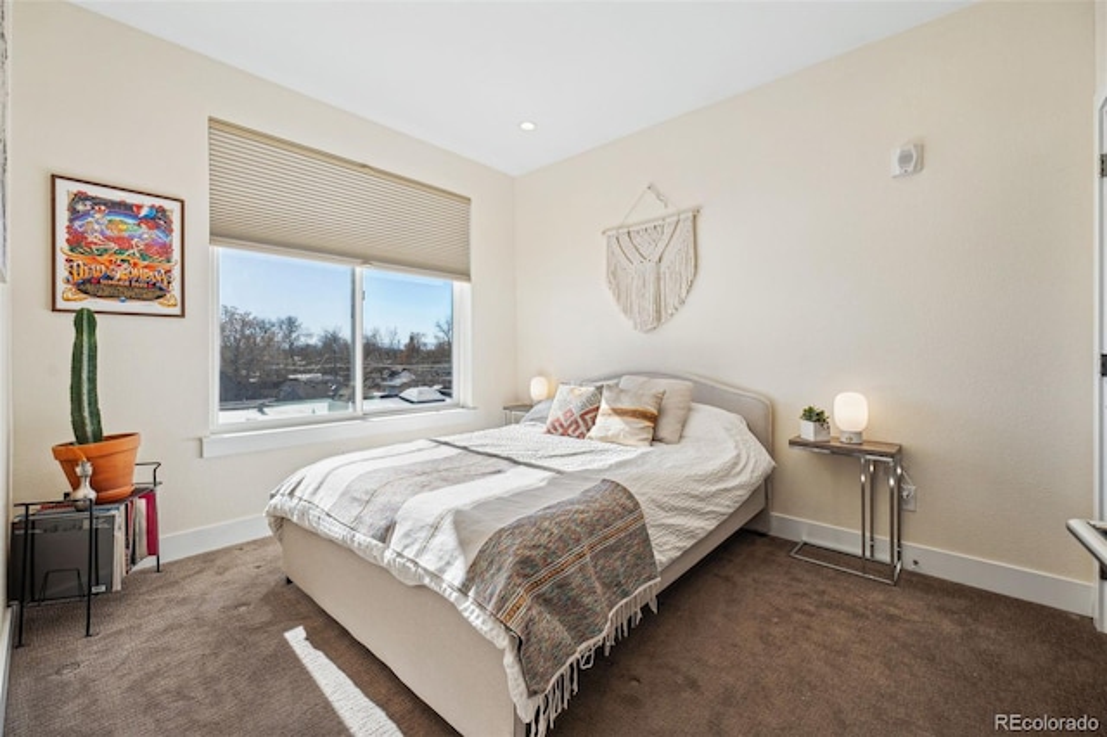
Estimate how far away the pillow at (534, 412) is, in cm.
352.0
